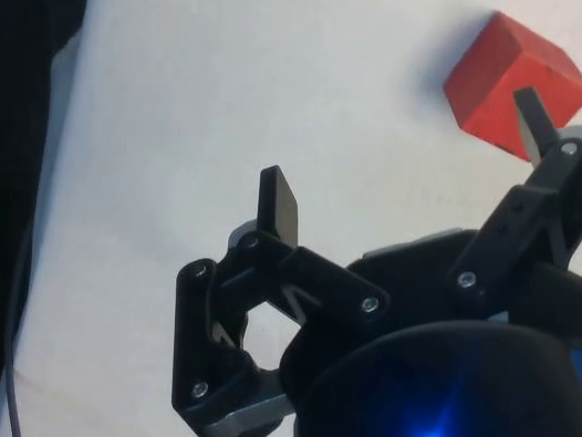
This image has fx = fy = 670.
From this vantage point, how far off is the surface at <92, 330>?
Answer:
The camera is 50.5cm from the surface at <92, 330>.
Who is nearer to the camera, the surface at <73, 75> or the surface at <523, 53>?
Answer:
The nearer one is the surface at <523, 53>.
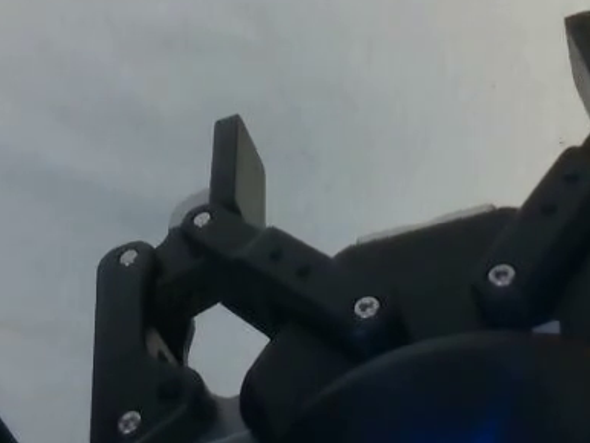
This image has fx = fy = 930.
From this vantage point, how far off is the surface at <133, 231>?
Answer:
The camera is 62.2cm from the surface at <133, 231>.
